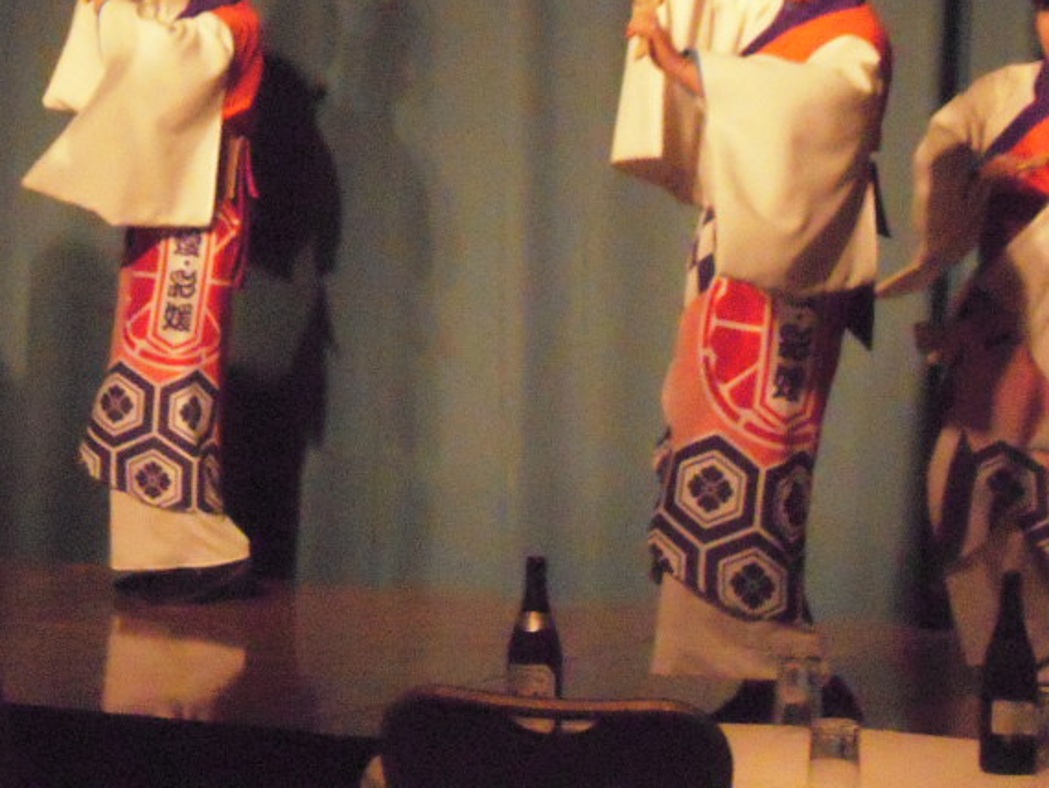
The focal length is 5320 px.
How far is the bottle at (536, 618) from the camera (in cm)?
745.0
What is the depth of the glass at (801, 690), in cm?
750.0
